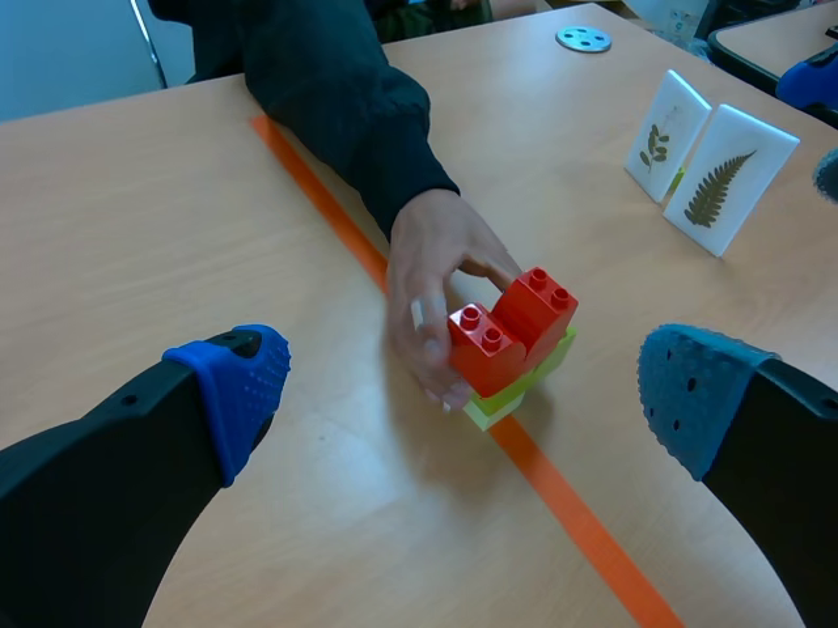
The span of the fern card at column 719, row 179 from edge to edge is 6.0 cm.
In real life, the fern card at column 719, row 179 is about 10.3 cm long.
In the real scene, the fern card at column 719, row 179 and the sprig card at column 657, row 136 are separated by 8.3 cm, point to point.
